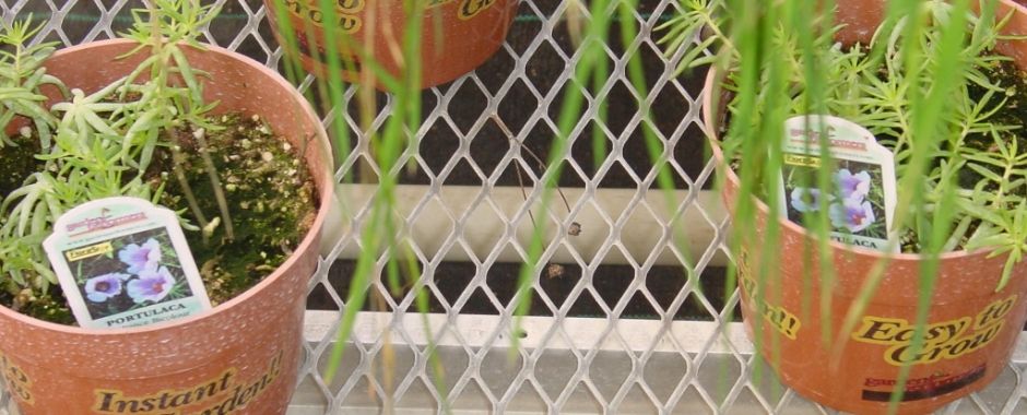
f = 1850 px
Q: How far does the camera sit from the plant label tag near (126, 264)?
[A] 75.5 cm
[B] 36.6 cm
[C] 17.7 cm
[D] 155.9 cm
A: A
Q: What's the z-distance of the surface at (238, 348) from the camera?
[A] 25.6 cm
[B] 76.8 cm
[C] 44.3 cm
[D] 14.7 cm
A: B
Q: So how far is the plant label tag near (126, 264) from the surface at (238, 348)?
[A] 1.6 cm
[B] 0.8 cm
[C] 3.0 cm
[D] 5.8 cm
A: D
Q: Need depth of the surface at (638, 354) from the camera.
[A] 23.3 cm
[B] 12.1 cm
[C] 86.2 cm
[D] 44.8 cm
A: C
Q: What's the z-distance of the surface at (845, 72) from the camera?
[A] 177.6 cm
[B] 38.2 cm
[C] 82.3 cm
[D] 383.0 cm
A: C
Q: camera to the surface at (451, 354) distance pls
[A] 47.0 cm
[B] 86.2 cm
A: B
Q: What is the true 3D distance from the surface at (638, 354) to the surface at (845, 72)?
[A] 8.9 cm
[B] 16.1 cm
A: B
